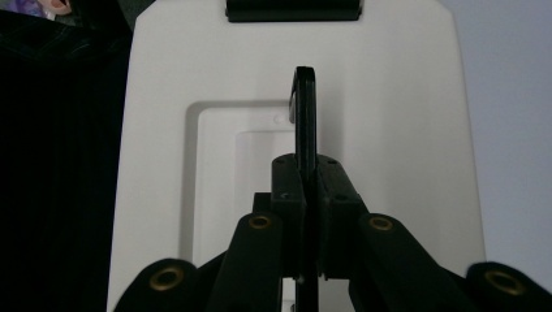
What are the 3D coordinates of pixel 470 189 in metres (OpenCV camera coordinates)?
(0.090, 0.015, 0.130)

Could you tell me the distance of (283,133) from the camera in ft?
0.465

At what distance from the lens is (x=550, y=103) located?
0.276 m

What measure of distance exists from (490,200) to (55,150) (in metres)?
0.471

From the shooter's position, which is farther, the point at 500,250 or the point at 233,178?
the point at 500,250

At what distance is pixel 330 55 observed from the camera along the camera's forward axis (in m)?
0.151

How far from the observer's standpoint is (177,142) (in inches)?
5.65

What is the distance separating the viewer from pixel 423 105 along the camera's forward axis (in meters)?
0.142

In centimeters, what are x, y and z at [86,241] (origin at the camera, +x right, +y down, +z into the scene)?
(-21.0, 9.5, 31.3)

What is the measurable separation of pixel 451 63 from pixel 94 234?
36.5cm

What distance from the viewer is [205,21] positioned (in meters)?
0.160

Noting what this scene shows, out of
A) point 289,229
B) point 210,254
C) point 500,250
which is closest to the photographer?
point 289,229

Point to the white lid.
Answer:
[391, 103]

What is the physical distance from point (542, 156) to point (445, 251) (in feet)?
0.767

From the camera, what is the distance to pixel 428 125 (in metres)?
0.139

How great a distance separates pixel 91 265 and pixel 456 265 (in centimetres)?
34.6

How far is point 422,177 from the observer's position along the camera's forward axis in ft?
0.437

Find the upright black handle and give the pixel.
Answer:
(303, 117)

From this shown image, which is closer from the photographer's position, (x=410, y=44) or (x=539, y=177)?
(x=410, y=44)
